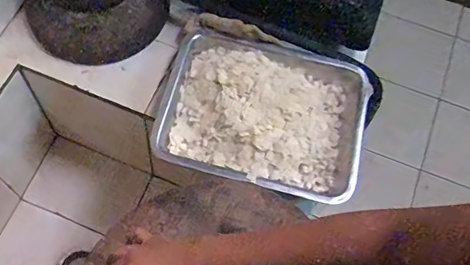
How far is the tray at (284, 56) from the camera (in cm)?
70.3
